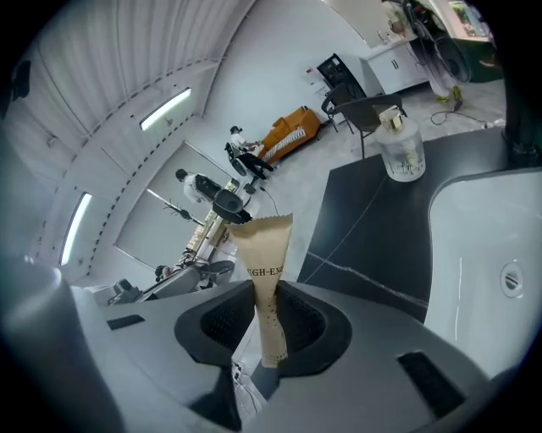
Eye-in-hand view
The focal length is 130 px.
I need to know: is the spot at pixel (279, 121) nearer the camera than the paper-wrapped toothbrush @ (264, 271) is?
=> nope
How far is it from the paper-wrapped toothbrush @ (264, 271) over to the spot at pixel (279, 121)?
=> approximately 3.32 m
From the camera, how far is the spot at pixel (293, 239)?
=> approximately 1.39 m
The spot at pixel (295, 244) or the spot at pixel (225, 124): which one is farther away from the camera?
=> the spot at pixel (225, 124)
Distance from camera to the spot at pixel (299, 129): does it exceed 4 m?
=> nope
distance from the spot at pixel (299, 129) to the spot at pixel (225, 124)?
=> approximately 2.34 m
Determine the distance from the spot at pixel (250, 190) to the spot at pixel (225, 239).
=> approximately 1.42 m
